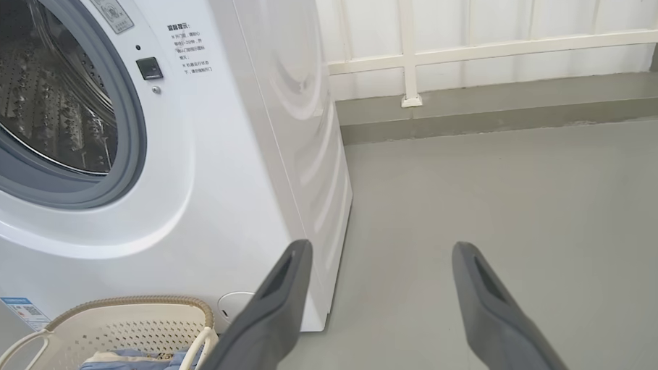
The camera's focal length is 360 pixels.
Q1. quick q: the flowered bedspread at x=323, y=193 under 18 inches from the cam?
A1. Not in view.

